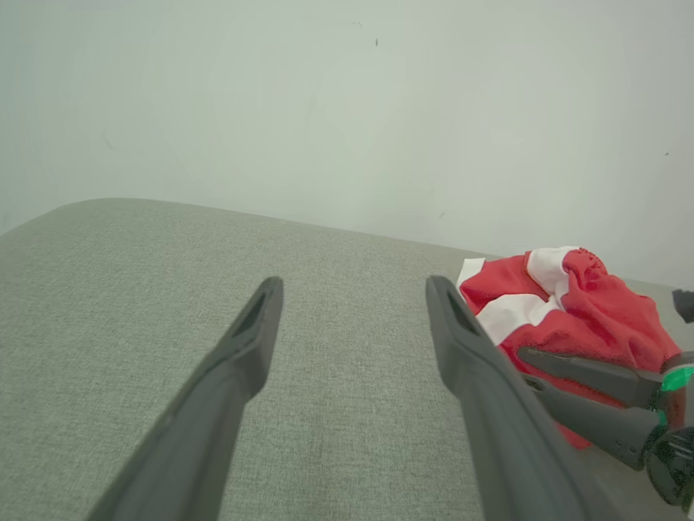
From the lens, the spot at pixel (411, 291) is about 0.35 m away.
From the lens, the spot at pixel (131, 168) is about 0.59 m away.
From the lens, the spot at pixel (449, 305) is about 0.09 m away.
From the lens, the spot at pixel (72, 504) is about 0.15 m away.
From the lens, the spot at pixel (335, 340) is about 0.27 m away.
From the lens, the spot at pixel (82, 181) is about 0.60 m away.
